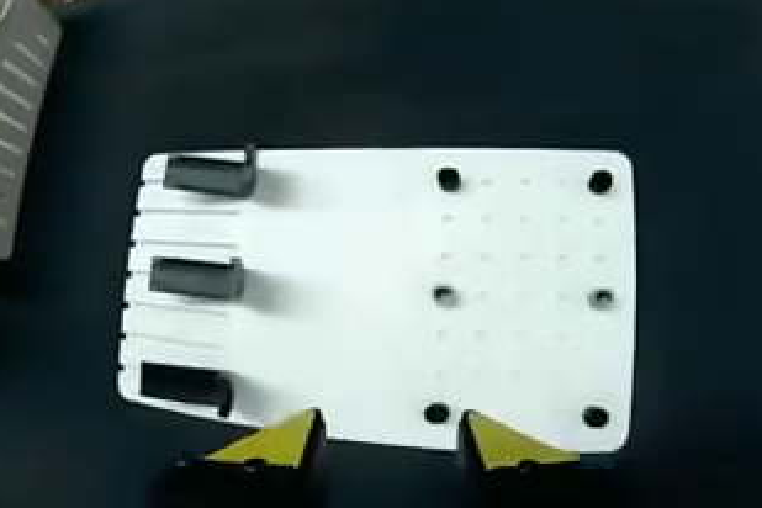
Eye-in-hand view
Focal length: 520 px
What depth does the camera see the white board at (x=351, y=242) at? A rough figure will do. Approx. 28 cm.
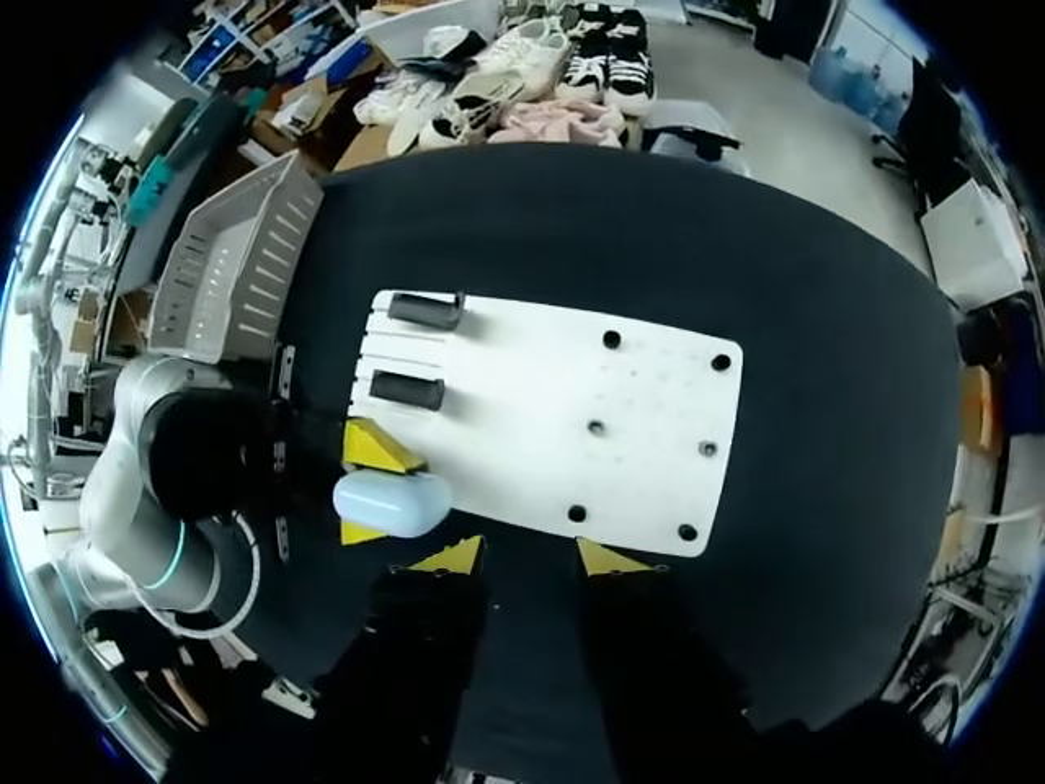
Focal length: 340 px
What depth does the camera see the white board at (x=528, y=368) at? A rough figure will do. Approx. 24 cm.
